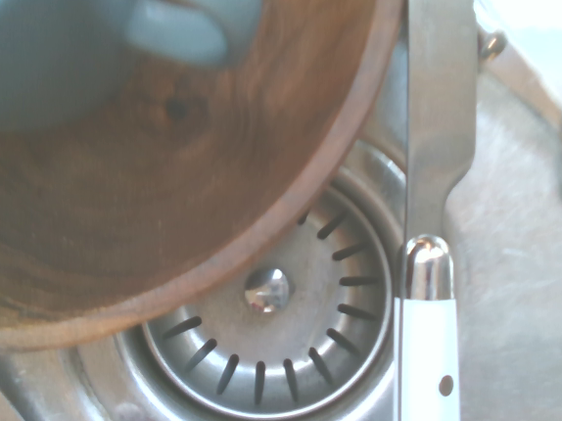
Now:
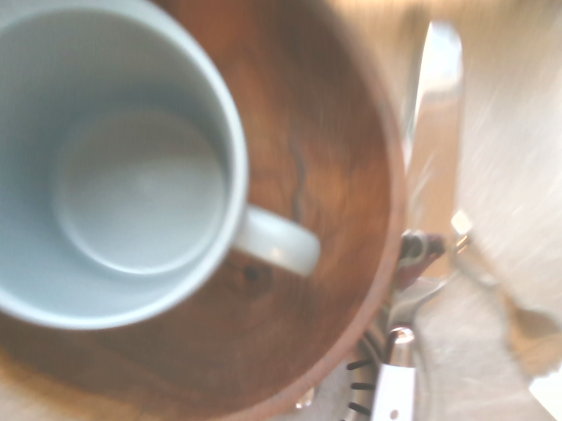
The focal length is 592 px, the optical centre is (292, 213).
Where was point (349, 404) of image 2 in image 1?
[337, 307]
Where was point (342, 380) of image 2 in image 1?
[326, 274]
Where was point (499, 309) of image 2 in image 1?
[553, 145]
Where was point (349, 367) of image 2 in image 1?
[335, 257]
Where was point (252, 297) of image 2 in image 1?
[179, 141]
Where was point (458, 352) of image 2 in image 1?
[494, 213]
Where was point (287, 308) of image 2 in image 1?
[232, 152]
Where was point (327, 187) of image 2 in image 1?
out of view
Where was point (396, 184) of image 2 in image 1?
out of view
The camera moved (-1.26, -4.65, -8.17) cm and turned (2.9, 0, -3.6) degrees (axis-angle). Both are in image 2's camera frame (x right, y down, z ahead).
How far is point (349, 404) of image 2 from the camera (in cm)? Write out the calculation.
Match in image 1: (337, 307)
Lens distortion: small
Without the rotation = (337, 307) rotated by (-2.9, 0, 3.6) degrees = (330, 341)
Disparity in y = 341 - 404 = -63 px
Pixels from centre = 341 - 213 = 128 px
Depth = (focal length * move down - pixels from centre * move ahead) / disparity = (592 * (-4.65) - 128 * (-8.17)) / (-63) = (-2752.8 - (-1045.76)) / (-63) = -1707.04 / (-63) = 27.1 cm
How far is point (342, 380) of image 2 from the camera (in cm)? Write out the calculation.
Match in image 1: (326, 274)
Lens distortion: small
Without the rotation = (326, 274) rotated by (-2.9, 0, 3.6) degrees = (321, 306)
Disparity in y = 306 - 380 = -74 px
Pixels from centre = 306 - 213 = 93 px
Depth = (focal length * move down - pixels from centre * move ahead) / disparity = (592 * (-4.65) - 93 * (-8.17)) / (-74) = (-2752.8 - (-759.81)) / (-74) = -1992.99 / (-74) = 26.9 cm
